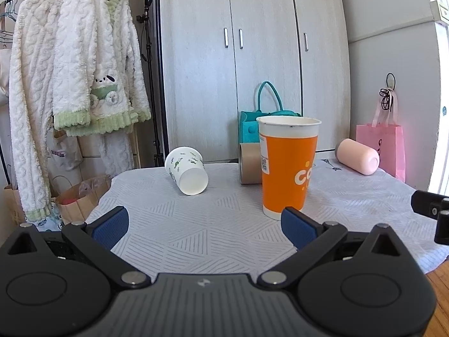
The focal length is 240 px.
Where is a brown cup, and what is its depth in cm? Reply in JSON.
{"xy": [249, 163], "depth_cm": 40.5}
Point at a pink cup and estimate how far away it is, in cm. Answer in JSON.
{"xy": [358, 157], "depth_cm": 42.9}
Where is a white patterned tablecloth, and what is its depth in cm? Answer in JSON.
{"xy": [215, 227], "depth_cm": 30.2}
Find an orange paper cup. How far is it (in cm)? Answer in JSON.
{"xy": [288, 163], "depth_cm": 28.0}
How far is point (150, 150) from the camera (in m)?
1.37
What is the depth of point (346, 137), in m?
1.23
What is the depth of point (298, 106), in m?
1.15
